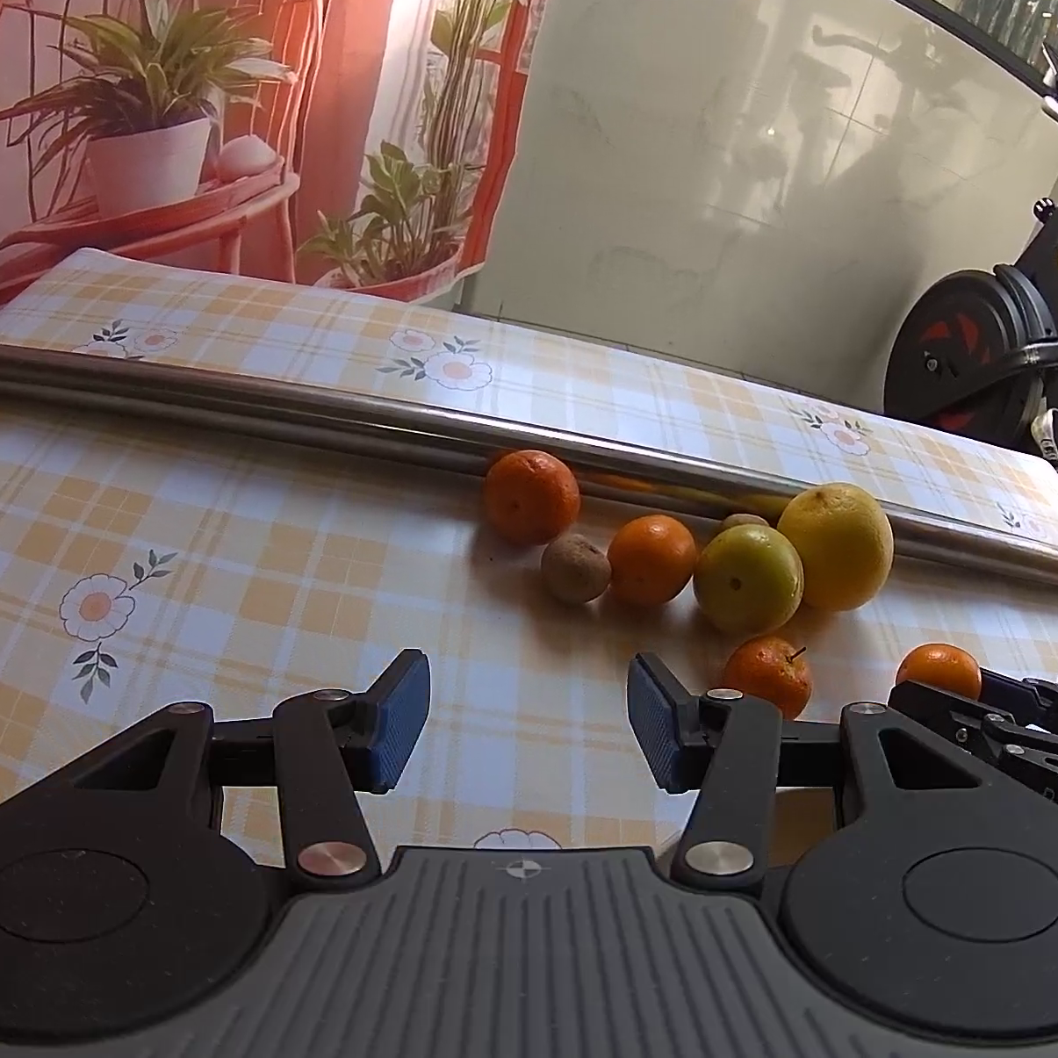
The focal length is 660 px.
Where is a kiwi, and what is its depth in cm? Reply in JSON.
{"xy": [573, 564], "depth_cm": 24.6}
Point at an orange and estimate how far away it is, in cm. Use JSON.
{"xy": [529, 489], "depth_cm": 25.6}
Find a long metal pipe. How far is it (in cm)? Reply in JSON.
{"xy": [247, 406], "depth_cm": 27.0}
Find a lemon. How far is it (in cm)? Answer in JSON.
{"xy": [837, 529], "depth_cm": 25.3}
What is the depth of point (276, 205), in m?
0.660
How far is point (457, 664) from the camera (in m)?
0.227
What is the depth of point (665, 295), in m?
1.344
